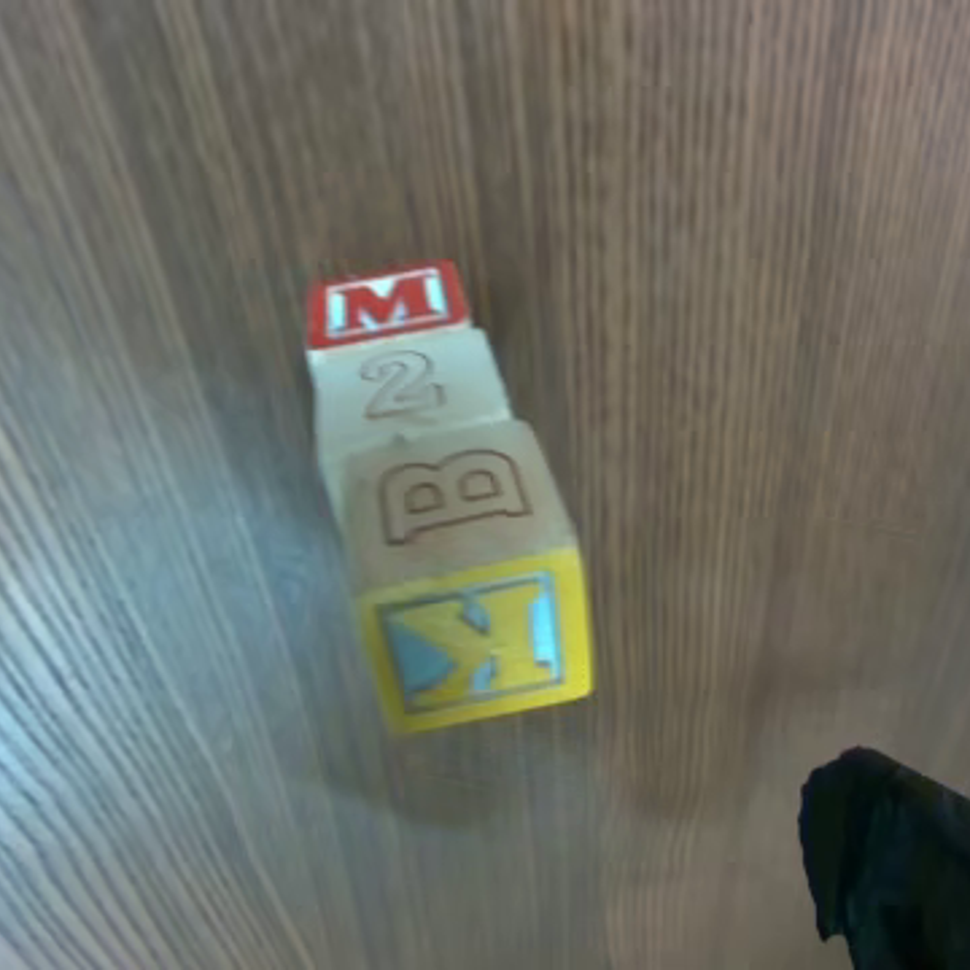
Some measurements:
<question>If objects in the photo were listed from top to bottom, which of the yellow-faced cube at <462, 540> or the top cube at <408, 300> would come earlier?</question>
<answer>The top cube.</answer>
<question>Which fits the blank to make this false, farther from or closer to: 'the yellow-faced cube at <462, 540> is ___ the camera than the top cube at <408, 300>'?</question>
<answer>Farther from.</answer>
